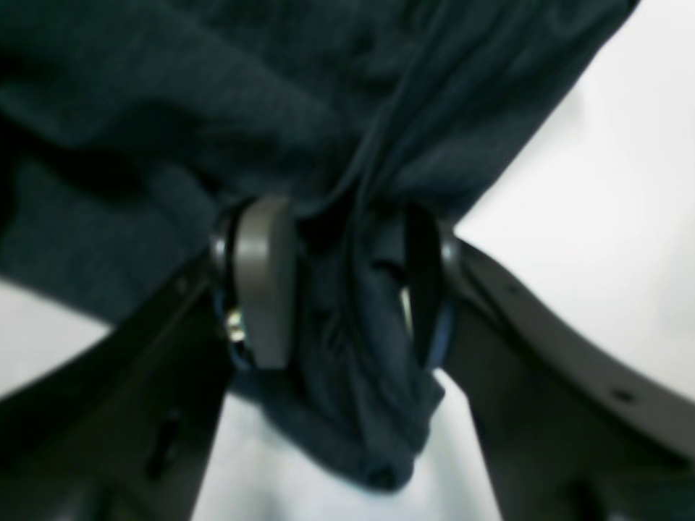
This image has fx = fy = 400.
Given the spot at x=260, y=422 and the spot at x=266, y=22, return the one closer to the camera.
the spot at x=266, y=22
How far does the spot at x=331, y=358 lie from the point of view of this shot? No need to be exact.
0.13 metres
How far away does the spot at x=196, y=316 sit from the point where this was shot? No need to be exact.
0.08 metres
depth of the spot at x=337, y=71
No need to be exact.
0.13 metres
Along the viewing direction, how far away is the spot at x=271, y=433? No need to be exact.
0.16 metres
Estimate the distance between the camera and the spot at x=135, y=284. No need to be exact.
0.12 metres
